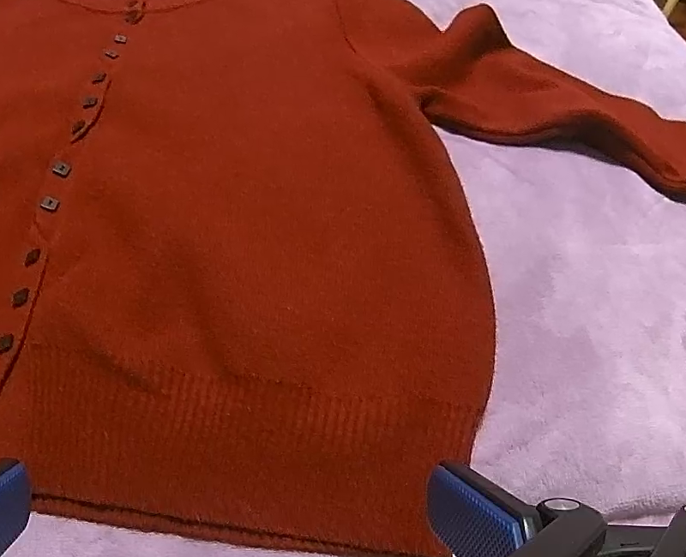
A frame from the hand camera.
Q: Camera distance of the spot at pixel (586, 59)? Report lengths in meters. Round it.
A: 0.54 m
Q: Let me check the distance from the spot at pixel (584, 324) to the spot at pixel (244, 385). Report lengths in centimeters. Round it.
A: 18 cm
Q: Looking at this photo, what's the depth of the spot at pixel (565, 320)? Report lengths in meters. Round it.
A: 0.33 m
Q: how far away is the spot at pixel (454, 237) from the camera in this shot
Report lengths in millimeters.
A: 344 mm
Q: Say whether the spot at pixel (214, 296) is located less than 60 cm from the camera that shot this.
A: yes
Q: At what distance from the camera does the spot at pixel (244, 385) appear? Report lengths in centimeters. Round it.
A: 28 cm
